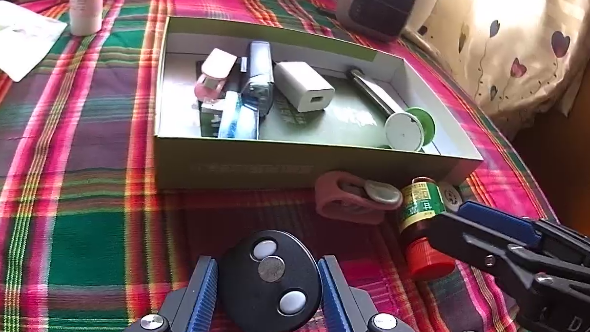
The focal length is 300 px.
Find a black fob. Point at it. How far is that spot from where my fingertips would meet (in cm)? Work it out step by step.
Where the fingertips would meet: at (264, 265), depth ≈ 13.1 cm
Black fob: at (270, 284), depth ≈ 11.3 cm
Ahead = object depth - fingertip depth = 11.3 - 13.1 = -1.8 cm
Right of the fingertips ≈ 0.2 cm
Down from the fingertips ≈ 0.4 cm
Distance = sqrt(ahead^2 + right^2 + down^2) = sqrt((-1.8)^2 + 0.2^2 + 0.4^2) = 1.9 cm
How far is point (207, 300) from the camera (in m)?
0.10
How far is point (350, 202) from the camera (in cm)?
15.3
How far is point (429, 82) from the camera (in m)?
0.37
